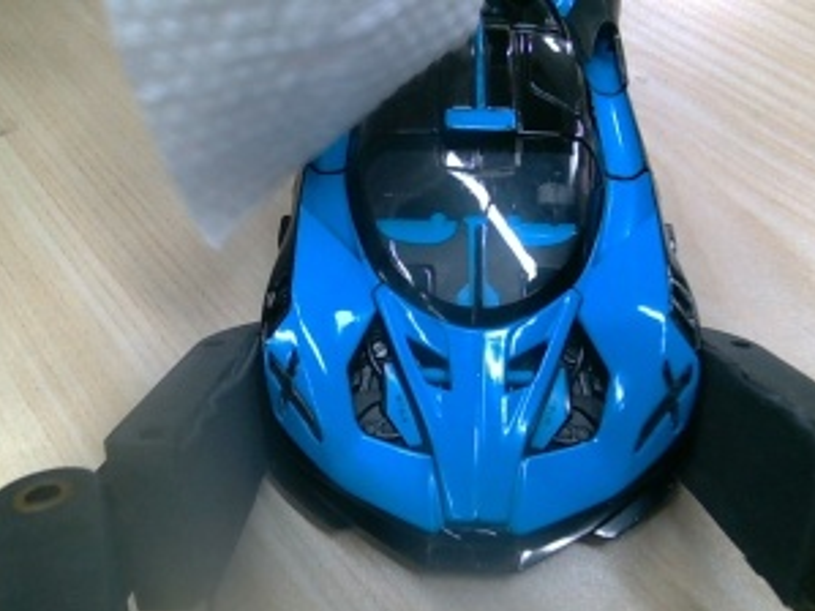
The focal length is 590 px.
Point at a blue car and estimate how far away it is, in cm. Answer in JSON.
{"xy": [478, 320], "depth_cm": 7.8}
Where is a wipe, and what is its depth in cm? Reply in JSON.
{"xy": [265, 83], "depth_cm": 9.2}
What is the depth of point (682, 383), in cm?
7.7
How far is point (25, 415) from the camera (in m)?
0.108
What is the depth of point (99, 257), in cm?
12.6
